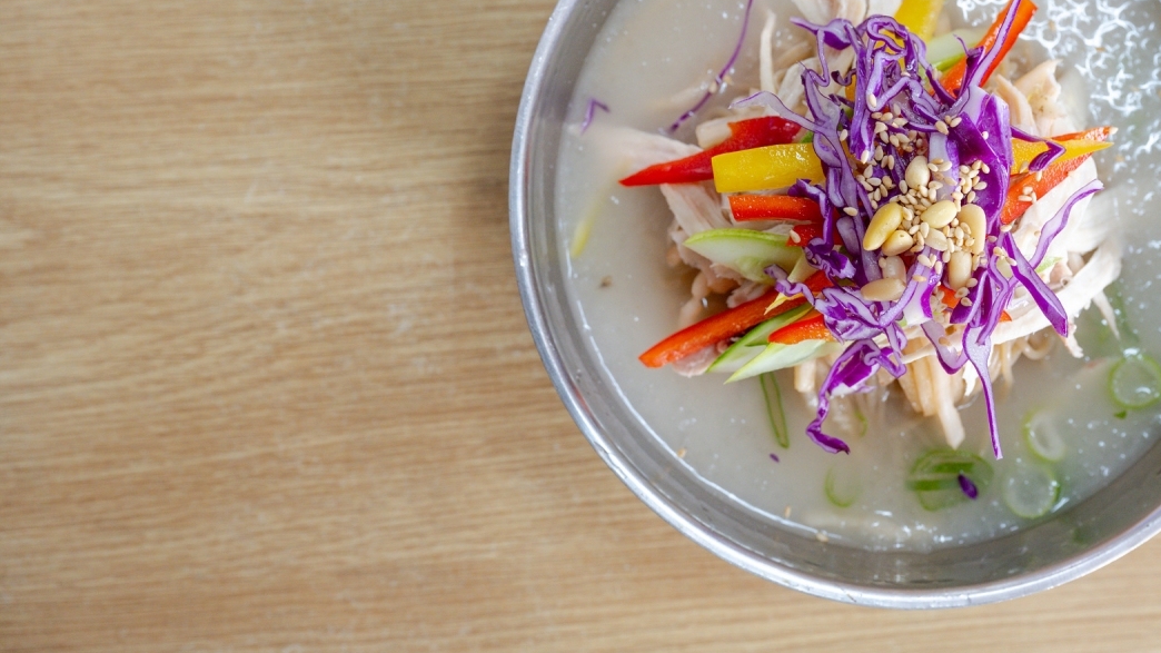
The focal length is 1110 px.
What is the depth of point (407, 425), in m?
0.340
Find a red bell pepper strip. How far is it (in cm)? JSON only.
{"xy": [721, 327], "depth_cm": 28.1}
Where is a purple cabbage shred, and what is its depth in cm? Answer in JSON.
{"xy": [726, 65], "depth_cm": 30.0}
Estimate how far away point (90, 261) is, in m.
0.344
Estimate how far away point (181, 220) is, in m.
0.343
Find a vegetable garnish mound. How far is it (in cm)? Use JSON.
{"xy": [880, 210], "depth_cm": 25.5}
